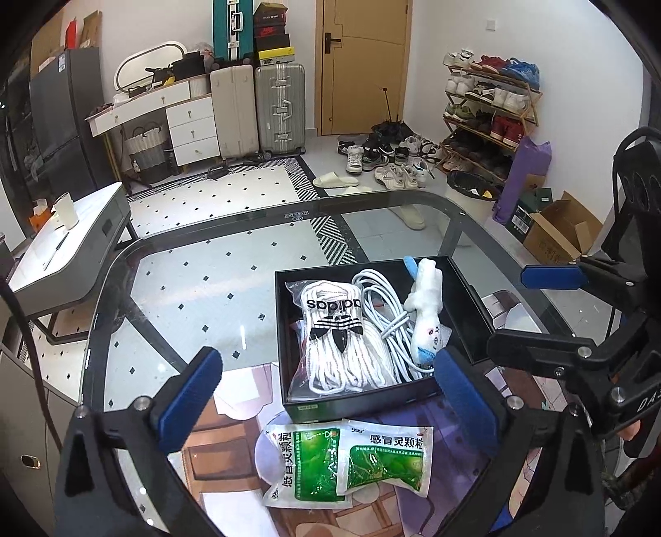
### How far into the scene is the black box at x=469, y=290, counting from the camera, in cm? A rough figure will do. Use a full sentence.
The black box at x=469, y=290 is at a depth of 21 cm.

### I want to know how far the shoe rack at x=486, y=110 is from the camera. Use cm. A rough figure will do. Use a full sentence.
From the lens, the shoe rack at x=486, y=110 is about 119 cm away.

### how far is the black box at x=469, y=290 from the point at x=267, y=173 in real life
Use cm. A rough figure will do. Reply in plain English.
Straight-line distance, the point at x=267, y=173 to the black box at x=469, y=290: 158 cm.

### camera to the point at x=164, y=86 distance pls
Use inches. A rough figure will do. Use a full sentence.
The range from the camera to the point at x=164, y=86 is 42 in.

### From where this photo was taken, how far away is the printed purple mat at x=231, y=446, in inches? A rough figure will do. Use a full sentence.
The printed purple mat at x=231, y=446 is at a depth of 7 in.

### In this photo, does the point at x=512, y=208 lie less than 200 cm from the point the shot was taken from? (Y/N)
Y

